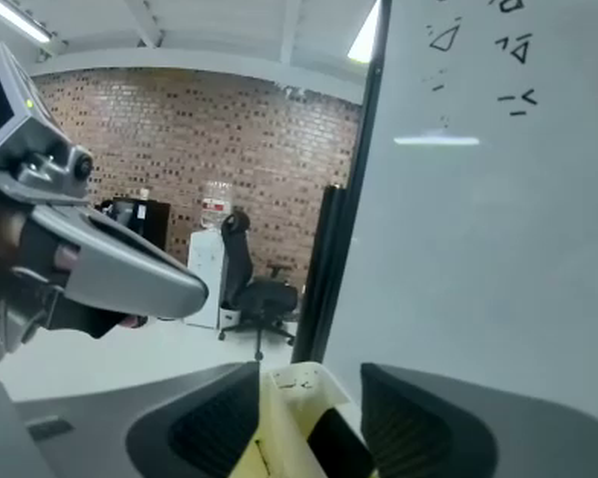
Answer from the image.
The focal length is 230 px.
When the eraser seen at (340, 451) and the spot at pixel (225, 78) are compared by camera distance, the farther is the spot at pixel (225, 78).
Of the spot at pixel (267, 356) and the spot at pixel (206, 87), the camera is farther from the spot at pixel (206, 87).
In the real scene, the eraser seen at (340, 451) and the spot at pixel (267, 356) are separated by 1.8 metres, point to point.
